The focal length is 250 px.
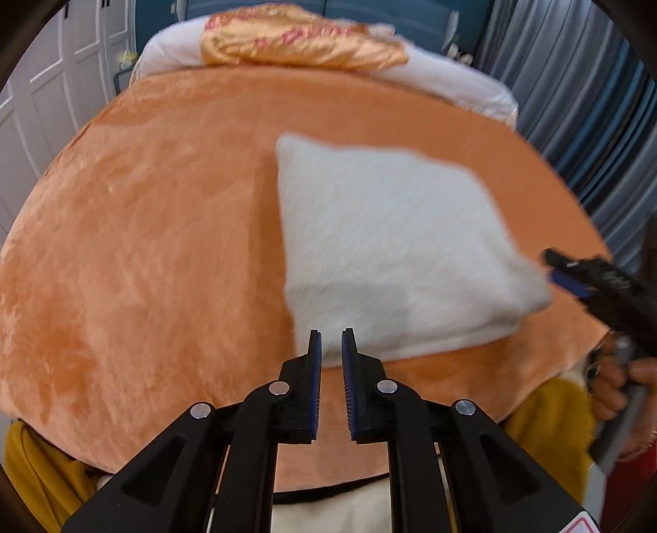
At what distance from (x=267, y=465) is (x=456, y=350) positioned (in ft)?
0.707

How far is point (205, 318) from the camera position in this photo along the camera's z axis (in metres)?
0.192

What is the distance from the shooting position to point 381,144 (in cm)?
39.8

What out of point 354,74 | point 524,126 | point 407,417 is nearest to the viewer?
point 407,417

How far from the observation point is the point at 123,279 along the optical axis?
190 millimetres

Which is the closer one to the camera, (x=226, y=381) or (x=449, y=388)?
(x=226, y=381)

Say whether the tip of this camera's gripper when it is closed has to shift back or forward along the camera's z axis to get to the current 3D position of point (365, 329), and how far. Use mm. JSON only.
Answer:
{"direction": "forward", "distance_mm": 52}

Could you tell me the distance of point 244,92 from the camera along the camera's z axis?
466mm

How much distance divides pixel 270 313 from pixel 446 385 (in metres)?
0.169

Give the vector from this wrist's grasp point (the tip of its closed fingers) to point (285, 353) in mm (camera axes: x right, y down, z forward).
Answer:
(-35, 26, 60)

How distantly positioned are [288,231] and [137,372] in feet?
0.607

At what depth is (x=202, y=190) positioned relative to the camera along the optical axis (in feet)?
0.885

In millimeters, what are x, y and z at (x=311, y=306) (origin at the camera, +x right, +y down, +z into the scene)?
(-14, 23, 190)

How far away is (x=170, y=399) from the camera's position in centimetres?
15.1

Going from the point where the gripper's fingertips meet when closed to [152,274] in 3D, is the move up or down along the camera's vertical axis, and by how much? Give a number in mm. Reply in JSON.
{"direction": "up", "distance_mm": 36}

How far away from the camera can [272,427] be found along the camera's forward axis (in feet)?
0.212

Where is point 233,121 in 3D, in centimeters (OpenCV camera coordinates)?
(-17.5, -27.9, 37.3)

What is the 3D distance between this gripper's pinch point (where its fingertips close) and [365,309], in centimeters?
6.1

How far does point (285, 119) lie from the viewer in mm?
397

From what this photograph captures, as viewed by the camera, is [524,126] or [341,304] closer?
[341,304]

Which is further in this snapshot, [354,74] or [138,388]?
[354,74]

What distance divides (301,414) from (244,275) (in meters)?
0.171

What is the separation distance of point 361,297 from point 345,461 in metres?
0.130

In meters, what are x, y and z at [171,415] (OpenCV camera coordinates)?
(-0.122, 0.107, 0.144)

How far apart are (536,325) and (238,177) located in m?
0.437

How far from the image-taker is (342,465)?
153 mm

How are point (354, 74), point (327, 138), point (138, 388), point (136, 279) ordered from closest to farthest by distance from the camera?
1. point (138, 388)
2. point (136, 279)
3. point (327, 138)
4. point (354, 74)
